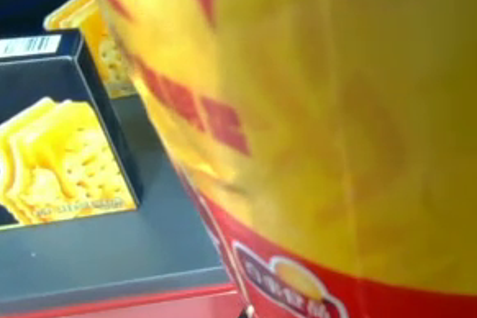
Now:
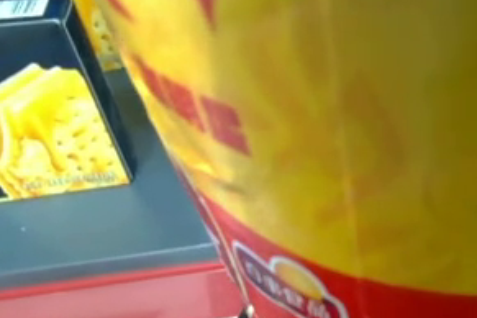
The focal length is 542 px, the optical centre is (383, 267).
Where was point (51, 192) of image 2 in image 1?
[60, 218]
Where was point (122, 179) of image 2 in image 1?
[129, 205]
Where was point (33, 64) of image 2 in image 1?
[46, 98]
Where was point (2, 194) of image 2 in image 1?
[13, 220]
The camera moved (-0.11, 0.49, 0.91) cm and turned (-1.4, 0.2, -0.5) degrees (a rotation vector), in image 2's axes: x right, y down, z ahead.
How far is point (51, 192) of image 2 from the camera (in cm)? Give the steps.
In image 1: (60, 218)
Lens distortion: small
Without the rotation = (60, 218) rotated by (1.4, -0.2, 0.5) degrees = (57, 202)
Parallax in y = 202 - 192 = 10 px
Pixels from centre = 202 - 267 = -65 px
Depth = (focal length × move down - pixels from centre × move ahead) / parallax = (542 × 0.49 - (-65) × 0.91) / 10 = (265.58 - (-59.15)) / 10 = 324.73 / 10 = 32.5 cm
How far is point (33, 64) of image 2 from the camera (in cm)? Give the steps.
In image 1: (46, 98)
Lens distortion: too large to triangulate
Depth ≈ 26.7 cm
